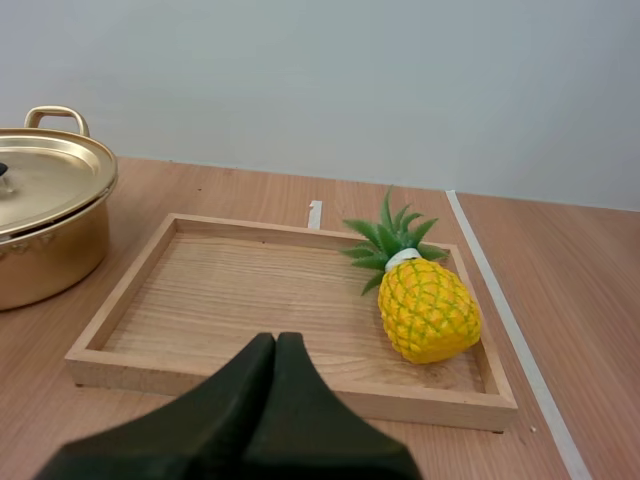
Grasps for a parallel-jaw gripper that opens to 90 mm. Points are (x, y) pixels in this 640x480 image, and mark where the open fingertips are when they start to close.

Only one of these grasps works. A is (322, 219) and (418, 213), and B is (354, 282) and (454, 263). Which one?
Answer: B

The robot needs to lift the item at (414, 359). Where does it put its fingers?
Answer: [[366, 306], [447, 262]]

